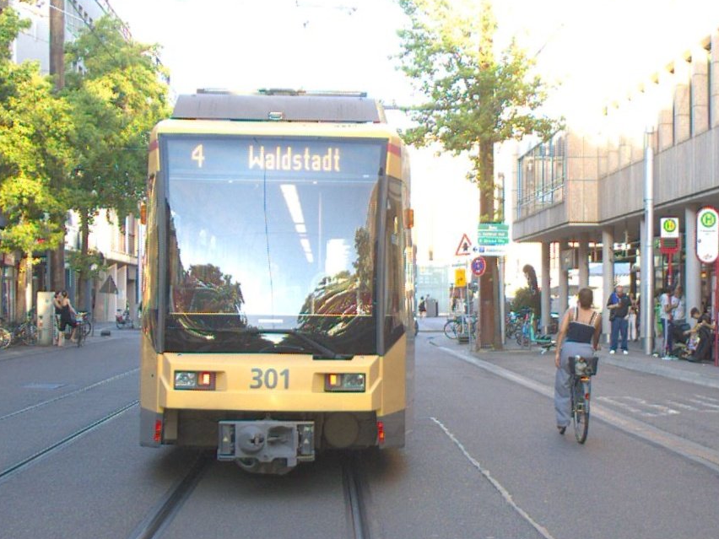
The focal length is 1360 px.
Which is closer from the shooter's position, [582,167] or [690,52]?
[690,52]

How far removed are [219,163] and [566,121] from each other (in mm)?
32442

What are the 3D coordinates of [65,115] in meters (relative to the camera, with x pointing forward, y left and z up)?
(41.06, 8.76, 4.39)

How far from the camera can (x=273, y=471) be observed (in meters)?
10.9

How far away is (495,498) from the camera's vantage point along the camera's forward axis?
11.0 m

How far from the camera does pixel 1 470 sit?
12846 mm

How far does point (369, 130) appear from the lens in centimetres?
1145

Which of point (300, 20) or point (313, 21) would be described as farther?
point (300, 20)

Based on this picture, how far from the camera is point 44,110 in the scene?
139 feet

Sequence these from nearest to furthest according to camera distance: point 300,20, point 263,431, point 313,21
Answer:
point 263,431 < point 313,21 < point 300,20

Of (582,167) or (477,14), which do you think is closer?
(477,14)

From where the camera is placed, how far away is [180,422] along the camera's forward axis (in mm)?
11184

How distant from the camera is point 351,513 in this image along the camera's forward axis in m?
10.00

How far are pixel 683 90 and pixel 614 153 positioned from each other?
8540 mm

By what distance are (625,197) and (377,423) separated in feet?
102

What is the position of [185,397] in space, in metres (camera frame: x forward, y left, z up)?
(10.65, 1.36, -0.95)

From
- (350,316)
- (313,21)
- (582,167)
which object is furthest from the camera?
(582,167)

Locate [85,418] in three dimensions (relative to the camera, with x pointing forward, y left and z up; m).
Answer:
(18.44, 3.68, -1.93)

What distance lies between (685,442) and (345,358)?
6.52 m

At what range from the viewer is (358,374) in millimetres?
10693

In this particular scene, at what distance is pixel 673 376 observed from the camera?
2785 cm

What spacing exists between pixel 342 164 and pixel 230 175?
3.06 feet

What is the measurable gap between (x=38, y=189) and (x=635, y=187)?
58.9ft
